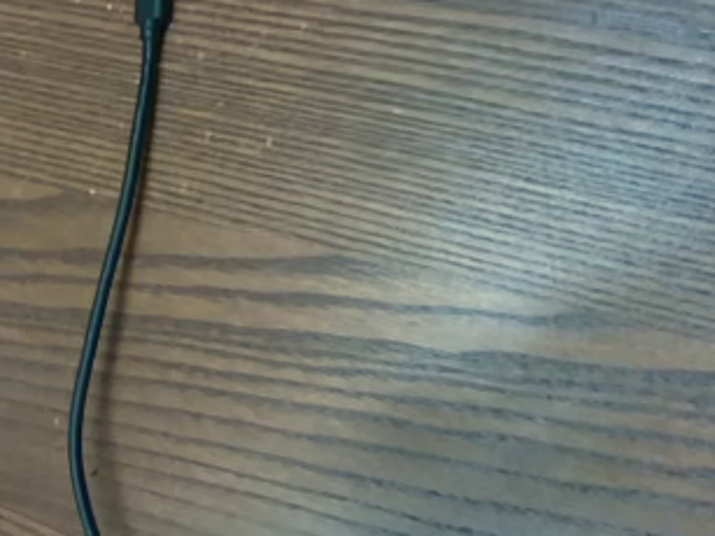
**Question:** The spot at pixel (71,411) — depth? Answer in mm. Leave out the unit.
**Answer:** 255

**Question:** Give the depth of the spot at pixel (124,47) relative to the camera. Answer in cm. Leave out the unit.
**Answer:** 26.0

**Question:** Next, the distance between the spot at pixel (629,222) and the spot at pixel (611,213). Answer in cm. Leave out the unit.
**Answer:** 0.6

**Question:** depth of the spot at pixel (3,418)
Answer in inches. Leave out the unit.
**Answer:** 10.8

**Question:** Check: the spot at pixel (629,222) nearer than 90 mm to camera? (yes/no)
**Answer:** No.

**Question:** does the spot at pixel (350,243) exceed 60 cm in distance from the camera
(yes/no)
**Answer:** No.

